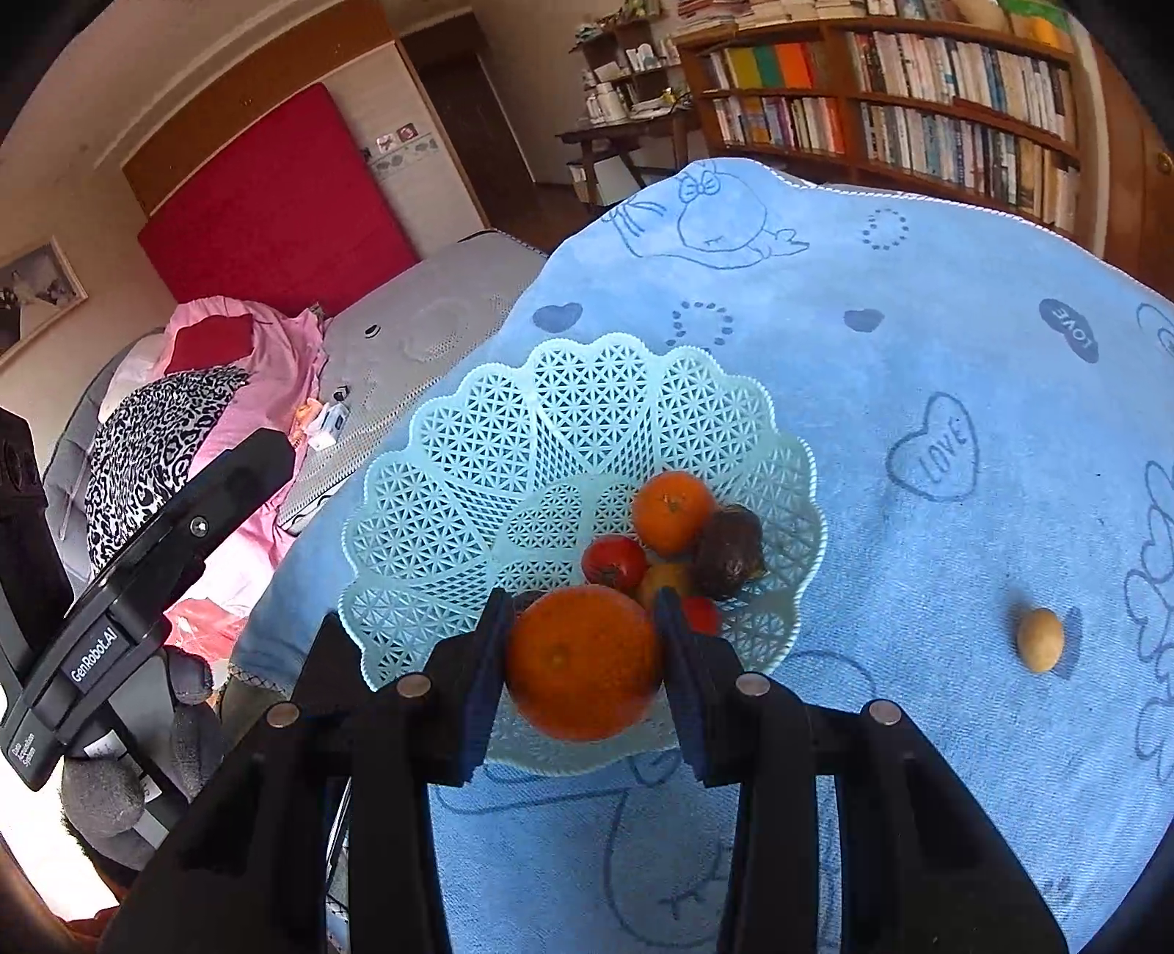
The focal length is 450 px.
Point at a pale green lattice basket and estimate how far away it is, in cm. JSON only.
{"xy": [514, 412], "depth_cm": 26.2}
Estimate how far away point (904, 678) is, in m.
0.139
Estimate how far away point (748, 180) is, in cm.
35.8
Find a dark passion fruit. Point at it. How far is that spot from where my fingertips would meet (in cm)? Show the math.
Where the fingertips would meet: at (586, 608), depth ≈ 12.9 cm
Dark passion fruit: at (728, 551), depth ≈ 16.3 cm
Ahead = object depth - fingertip depth = 16.3 - 12.9 = 3.4 cm
Right of the fingertips ≈ 5.4 cm
Down from the fingertips ≈ -1.1 cm
Total distance = √(ahead² + right² + down²) = √(3.4² + 5.4² + (-1.1)²) = 6.5 cm
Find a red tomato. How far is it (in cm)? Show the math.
Location: (615, 562)
Opposite edges: (584, 551), (646, 572)
Size in the image = √((646 - 584)² + (572 - 551)²) = 65 px
True size ≈ 2.9 cm
Depth = focal length · true size / size in the image = 450 · 2.9 / 65 = 20.1 cm
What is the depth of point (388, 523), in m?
0.222
